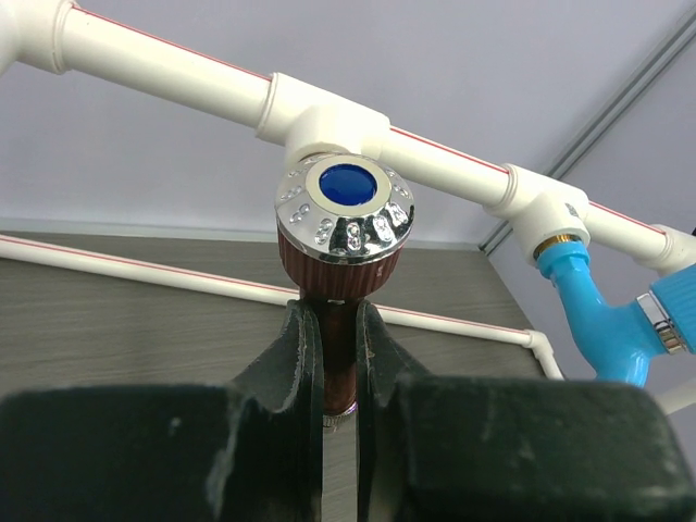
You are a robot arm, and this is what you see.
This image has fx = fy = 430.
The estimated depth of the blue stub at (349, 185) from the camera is 4 in.
